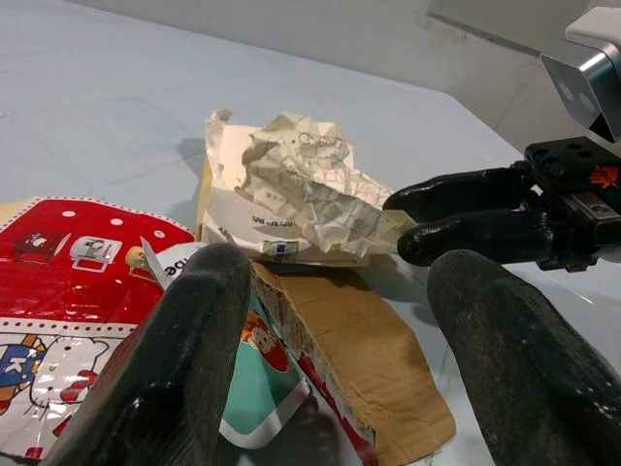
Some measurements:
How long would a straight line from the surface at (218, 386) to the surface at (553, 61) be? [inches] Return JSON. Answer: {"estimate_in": 7.5}
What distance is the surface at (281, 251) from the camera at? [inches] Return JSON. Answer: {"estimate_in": 8.2}
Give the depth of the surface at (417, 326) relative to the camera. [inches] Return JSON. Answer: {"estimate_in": 8.7}
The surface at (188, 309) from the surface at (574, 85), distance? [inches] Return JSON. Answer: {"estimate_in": 7.2}
